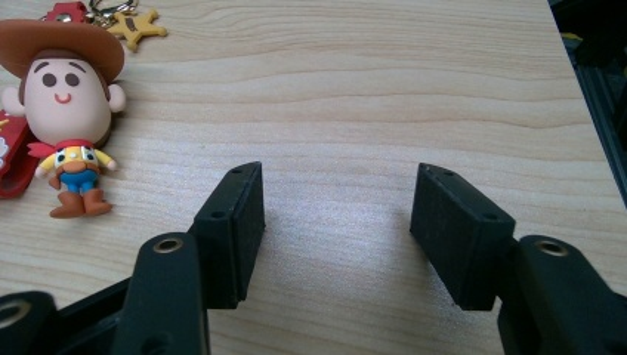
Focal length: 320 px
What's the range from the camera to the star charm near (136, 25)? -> 0.155m
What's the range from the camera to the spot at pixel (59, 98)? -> 0.106m
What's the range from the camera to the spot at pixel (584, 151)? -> 0.125m
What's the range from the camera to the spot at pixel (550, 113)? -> 0.135m
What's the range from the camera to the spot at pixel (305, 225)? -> 0.109m
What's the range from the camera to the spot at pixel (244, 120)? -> 0.132m
